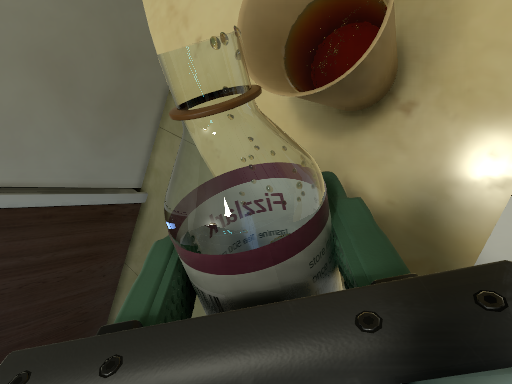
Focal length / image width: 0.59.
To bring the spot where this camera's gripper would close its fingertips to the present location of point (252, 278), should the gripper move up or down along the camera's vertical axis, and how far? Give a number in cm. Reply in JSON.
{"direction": "down", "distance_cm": 1.9}

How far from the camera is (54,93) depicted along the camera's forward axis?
1058 mm

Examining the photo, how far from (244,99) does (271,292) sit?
0.187ft

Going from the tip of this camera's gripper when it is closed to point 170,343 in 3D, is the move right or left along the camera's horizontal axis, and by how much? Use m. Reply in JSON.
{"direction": "left", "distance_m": 0.019}

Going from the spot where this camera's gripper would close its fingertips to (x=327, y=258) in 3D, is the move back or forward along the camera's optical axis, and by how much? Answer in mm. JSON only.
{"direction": "back", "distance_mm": 50}

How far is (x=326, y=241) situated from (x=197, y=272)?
43mm

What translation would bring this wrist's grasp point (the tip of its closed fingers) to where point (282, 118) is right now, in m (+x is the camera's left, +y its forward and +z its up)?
(-0.019, 0.090, 0.064)

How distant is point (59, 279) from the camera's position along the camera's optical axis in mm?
1328

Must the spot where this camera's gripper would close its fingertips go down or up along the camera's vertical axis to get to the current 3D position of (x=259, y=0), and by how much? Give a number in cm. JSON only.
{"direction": "up", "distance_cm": 10.7}

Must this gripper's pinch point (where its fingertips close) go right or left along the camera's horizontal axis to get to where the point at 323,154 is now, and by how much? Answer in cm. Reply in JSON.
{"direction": "right", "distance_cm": 4.8}

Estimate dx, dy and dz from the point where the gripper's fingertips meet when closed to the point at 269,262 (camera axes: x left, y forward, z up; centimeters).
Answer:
(-0.2, -6.4, -1.4)

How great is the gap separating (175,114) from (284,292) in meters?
0.062

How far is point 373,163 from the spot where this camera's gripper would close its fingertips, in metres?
0.096

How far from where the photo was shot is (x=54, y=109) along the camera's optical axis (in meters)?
1.078

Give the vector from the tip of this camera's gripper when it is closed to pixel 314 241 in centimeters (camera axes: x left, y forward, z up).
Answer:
(-1.6, -5.8, -0.9)

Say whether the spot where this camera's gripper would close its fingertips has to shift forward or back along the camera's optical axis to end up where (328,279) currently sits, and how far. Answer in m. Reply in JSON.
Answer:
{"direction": "back", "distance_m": 0.047}

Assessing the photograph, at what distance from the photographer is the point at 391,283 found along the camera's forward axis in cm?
6.1

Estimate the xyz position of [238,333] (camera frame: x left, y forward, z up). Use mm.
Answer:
(3, 60, -28)

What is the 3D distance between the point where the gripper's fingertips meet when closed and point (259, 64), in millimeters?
77

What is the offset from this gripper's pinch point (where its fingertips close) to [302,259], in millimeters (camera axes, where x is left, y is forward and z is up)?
(-13, -60, -14)
